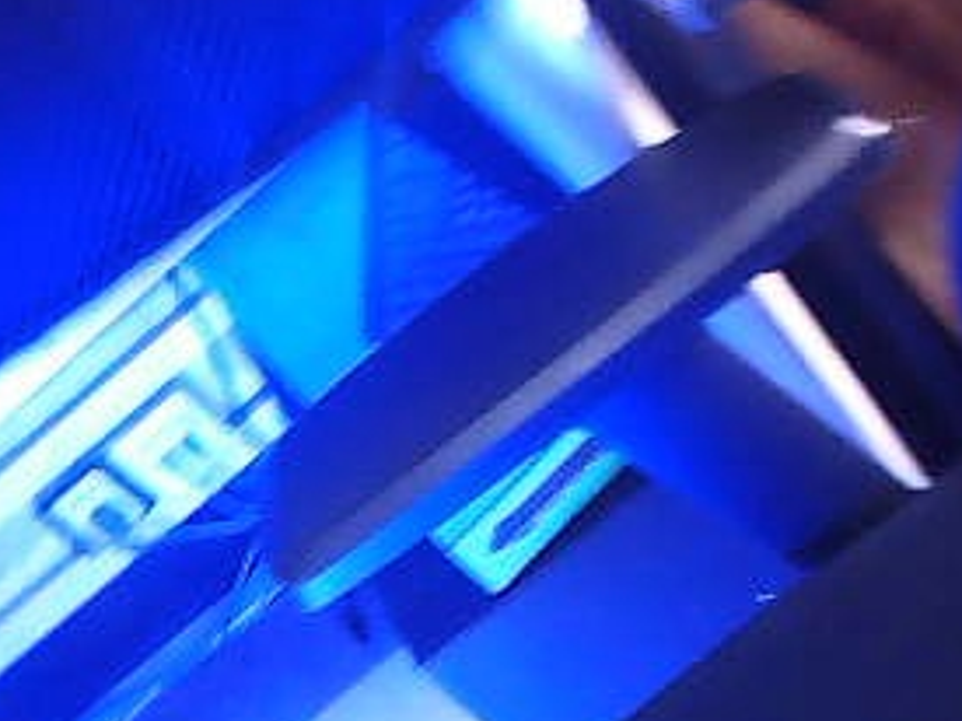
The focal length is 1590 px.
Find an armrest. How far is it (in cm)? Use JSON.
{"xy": [659, 243], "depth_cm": 55.0}
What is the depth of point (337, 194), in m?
0.985
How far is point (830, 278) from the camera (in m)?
0.615
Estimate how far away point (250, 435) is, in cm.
137.0
